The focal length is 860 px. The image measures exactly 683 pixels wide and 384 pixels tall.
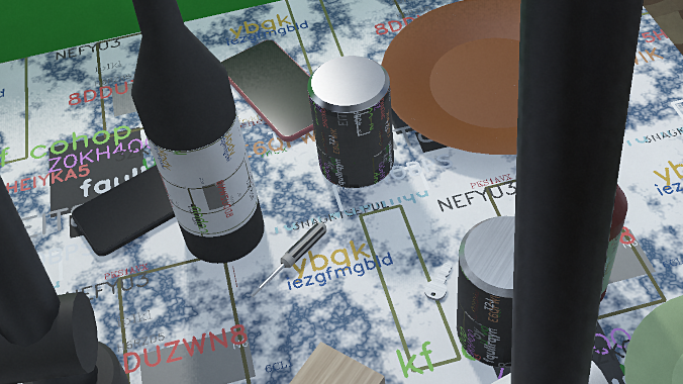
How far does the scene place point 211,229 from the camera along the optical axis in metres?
0.747

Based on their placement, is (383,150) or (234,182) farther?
(383,150)

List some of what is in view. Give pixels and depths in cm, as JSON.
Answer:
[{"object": "bottle", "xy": [190, 120], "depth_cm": 64.9}, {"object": "screwdriver", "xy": [296, 252], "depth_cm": 77.1}, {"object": "can", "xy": [352, 120], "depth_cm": 75.5}, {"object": "key", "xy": [438, 284], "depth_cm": 74.6}]

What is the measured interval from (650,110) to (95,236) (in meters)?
0.558

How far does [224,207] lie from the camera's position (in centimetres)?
73.1

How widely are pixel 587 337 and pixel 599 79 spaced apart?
17.8 cm

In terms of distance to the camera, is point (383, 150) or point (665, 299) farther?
point (383, 150)

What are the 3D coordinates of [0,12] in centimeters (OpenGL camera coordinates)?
(-46.5, 24.5, -117.1)

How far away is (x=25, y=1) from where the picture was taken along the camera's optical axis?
1168mm

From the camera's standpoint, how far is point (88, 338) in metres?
0.637

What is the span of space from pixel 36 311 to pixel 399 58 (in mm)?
487

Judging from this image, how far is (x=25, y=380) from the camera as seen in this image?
62.0cm

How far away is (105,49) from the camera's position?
1.003 meters

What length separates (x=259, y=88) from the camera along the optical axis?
923 millimetres

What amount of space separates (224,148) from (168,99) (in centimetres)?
7.0

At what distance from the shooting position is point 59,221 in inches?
32.86

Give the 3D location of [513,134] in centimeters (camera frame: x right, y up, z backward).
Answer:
(16.9, 5.6, -84.6)
